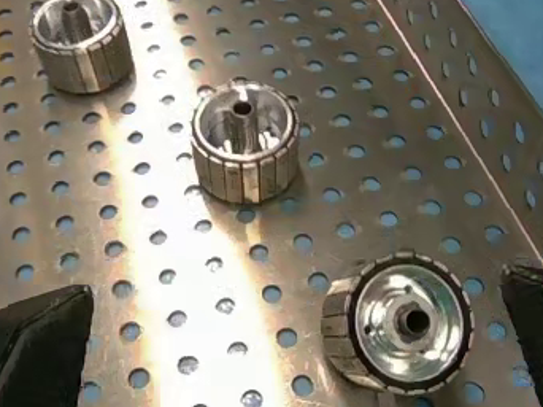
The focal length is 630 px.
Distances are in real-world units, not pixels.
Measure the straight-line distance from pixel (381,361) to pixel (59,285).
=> around 10.2 cm
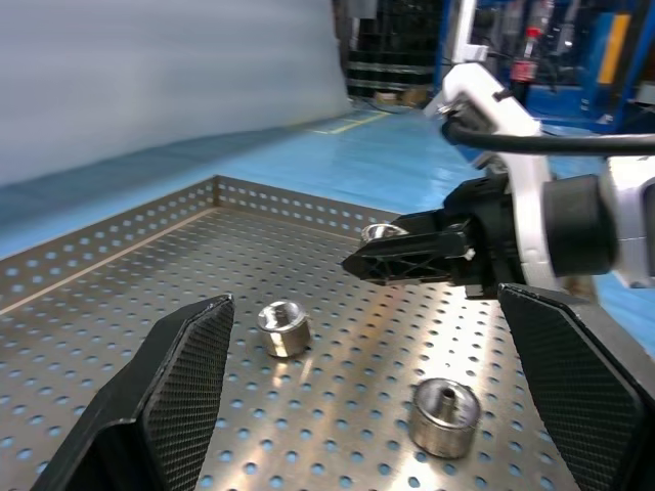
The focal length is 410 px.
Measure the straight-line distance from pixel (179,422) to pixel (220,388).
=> around 2.2 cm
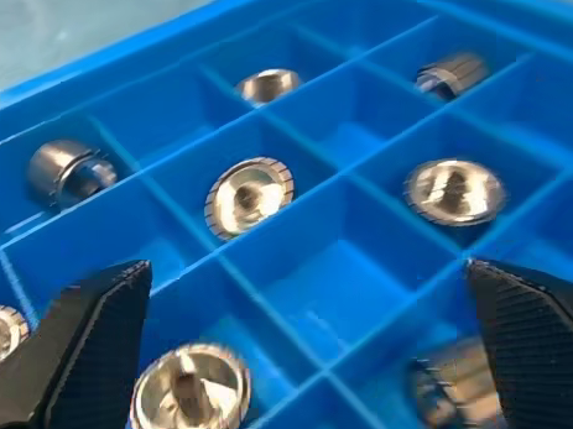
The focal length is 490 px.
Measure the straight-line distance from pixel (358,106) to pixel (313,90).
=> around 2.7 cm
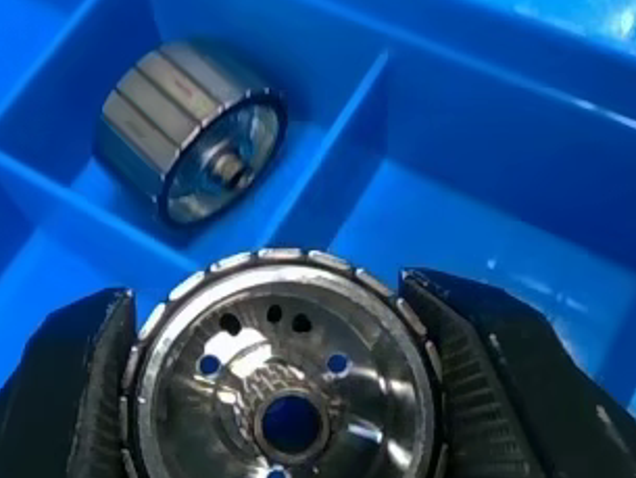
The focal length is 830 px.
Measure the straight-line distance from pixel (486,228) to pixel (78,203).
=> around 8.2 cm
